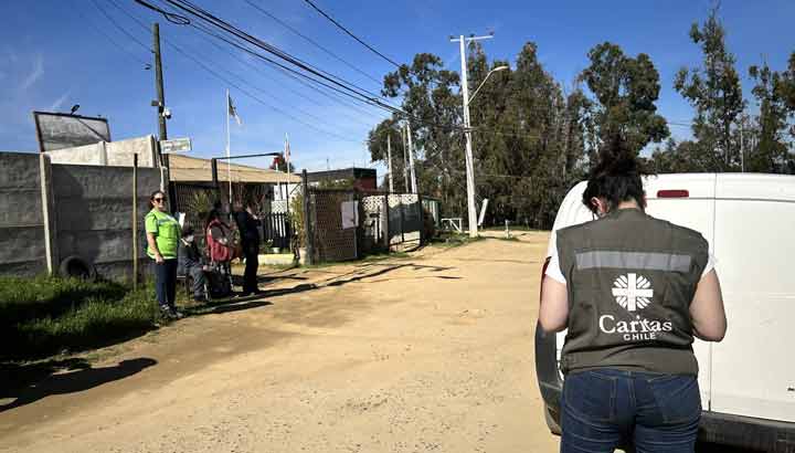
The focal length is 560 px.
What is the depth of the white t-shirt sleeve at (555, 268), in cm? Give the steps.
Endpoints: (553, 248), (563, 284)
True size ≈ 14.0 cm
Apparent size = sqrt((563 - 553)^2 + (284 - 248)^2) = 37 px
Depth = focal length * true size / apparent size = 560 * 14.0 / 37 = 211.9 cm
